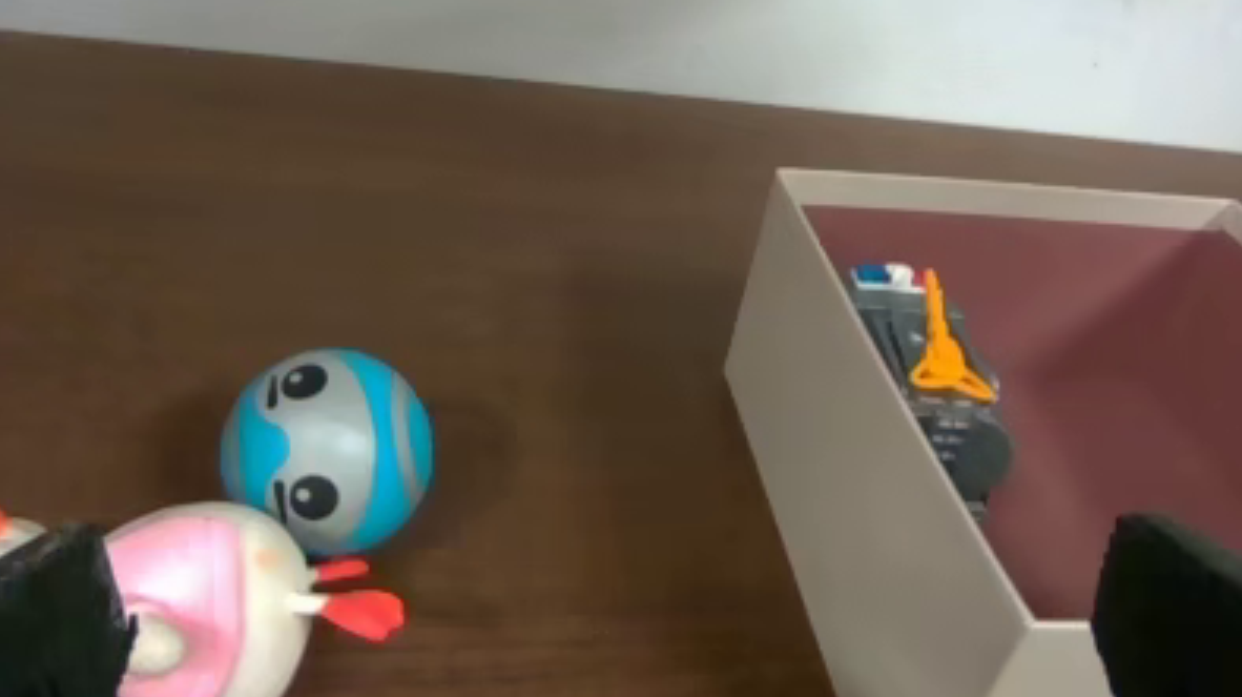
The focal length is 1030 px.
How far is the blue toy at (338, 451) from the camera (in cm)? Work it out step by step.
True size ≈ 5.5 cm
Endpoints: (249, 388), (413, 505)
Size in pixels = √((413 − 249)² + (505 − 388)²) = 201 px
Depth = focal length × true size ÷ size in pixels = 1030 × 5.5 ÷ 201 = 28.2 cm
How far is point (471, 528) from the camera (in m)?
0.320
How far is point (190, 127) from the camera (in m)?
0.513
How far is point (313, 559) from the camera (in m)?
0.281
